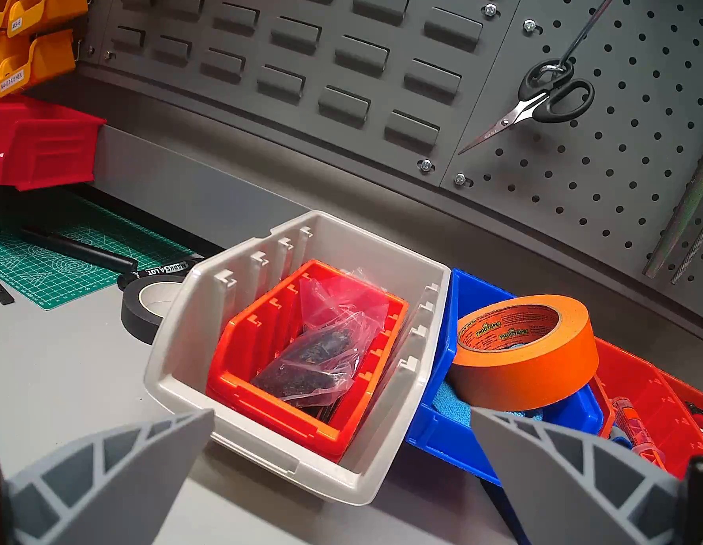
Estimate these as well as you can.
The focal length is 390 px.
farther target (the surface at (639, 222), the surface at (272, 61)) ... The surface at (272, 61)
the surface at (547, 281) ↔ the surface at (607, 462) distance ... 0.36 meters
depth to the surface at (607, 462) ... 0.07 meters
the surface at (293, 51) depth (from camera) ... 0.39 meters
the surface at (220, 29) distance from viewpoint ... 0.40 meters
